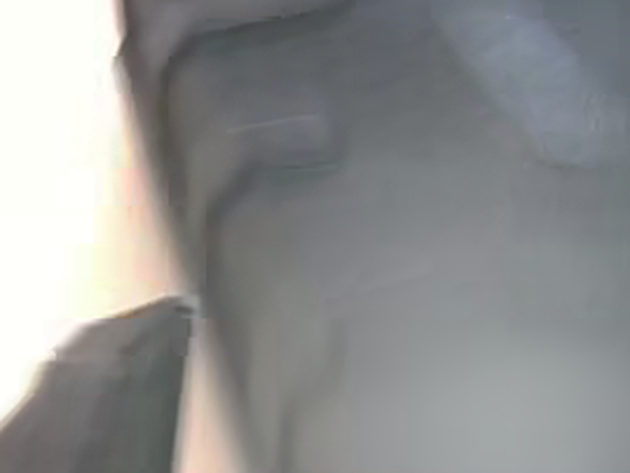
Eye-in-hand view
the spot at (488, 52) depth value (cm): 19.9
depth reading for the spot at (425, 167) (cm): 17.1
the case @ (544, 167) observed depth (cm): 16.7
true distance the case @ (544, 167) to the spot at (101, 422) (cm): 11.4
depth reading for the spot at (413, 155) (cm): 17.4
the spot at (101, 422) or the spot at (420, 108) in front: spot at (101, 422)
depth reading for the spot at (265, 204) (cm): 17.2
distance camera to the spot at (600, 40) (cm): 20.0
